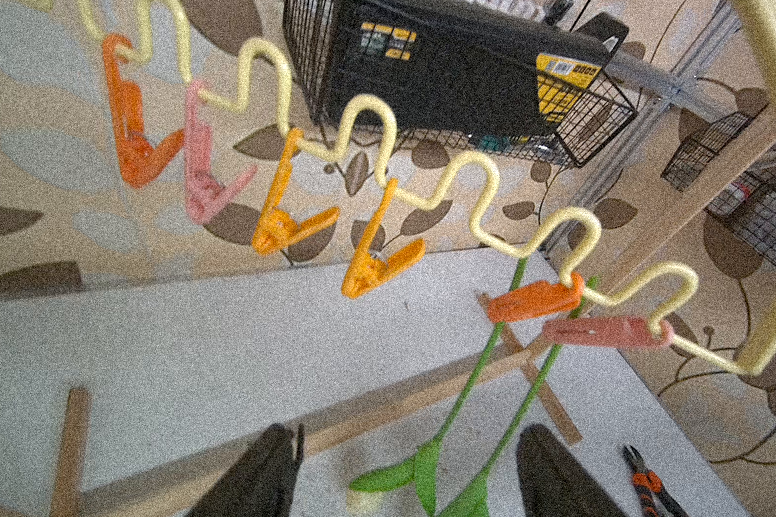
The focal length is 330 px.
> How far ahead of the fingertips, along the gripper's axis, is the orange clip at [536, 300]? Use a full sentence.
Ignoring sideways offset, the orange clip at [536, 300] is ahead of the fingertips along the gripper's pointing direction by 3.4 in.
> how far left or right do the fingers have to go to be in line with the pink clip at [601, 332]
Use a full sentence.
The left/right displacement of the pink clip at [601, 332] relative to the tool tip is 4.2 in right.
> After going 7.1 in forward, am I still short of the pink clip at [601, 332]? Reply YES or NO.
NO
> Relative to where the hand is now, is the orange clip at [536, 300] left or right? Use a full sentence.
Horizontally, the orange clip at [536, 300] is offset from the gripper to the right.
